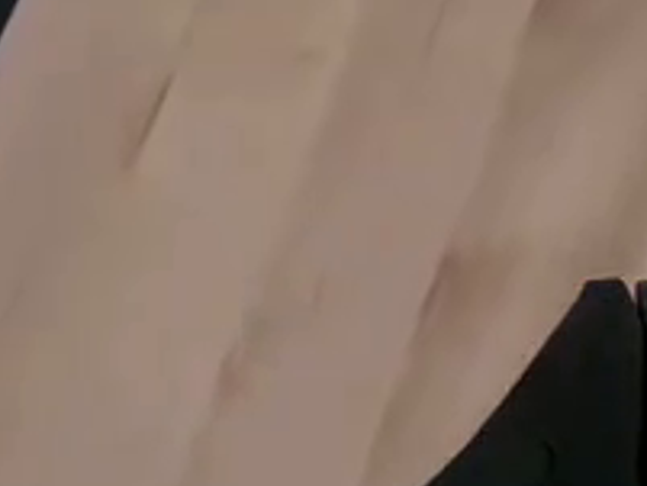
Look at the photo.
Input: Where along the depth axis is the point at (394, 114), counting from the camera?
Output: 29.3 cm
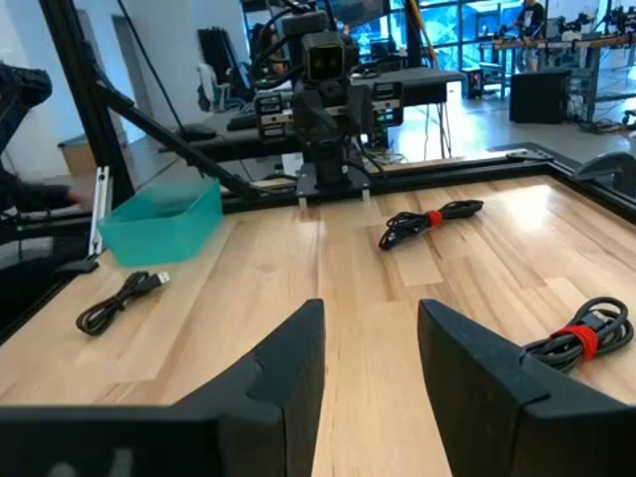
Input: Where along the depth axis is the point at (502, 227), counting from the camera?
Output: 55.1 cm
